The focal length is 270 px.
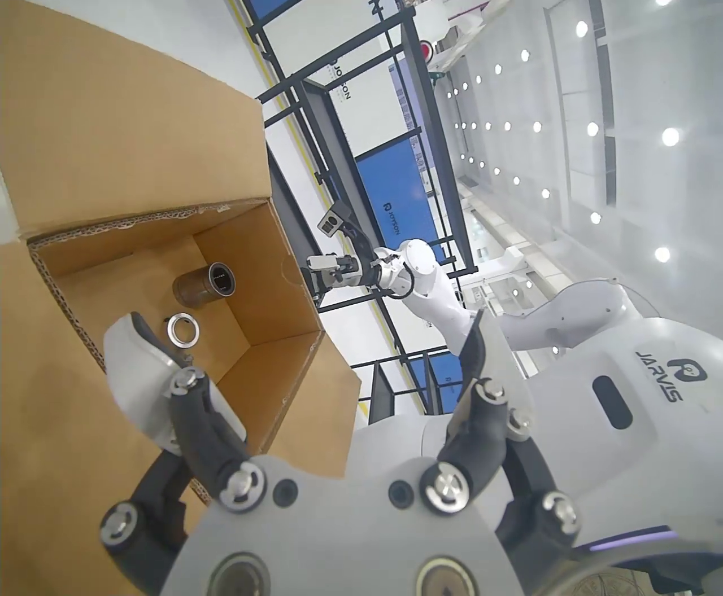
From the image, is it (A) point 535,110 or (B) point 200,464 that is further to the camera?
(A) point 535,110

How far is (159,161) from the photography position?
207mm

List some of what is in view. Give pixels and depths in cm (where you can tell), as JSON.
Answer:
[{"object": "silver ring", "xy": [183, 328]}, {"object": "dark metal cylinder", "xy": [203, 280], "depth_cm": 36.7}]

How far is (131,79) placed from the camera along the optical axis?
0.174 m

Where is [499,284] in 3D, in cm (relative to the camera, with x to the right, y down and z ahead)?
(305.5, -36.9, 530.7)

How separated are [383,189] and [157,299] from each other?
9.763ft

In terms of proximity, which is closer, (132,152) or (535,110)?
(132,152)

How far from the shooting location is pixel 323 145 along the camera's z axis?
2.745ft

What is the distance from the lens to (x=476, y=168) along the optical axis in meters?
5.591

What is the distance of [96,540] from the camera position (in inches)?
4.75

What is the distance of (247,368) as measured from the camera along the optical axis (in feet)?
1.375

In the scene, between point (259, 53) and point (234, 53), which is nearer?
point (234, 53)

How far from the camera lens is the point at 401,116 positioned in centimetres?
255.3

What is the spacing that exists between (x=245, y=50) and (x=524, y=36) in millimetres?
4216

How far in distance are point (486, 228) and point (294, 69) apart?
4.848m

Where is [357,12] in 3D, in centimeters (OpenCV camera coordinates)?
(10.6, -255.2, 221.0)

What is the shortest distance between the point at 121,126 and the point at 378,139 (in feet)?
9.830

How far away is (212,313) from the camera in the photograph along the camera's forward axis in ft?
1.444
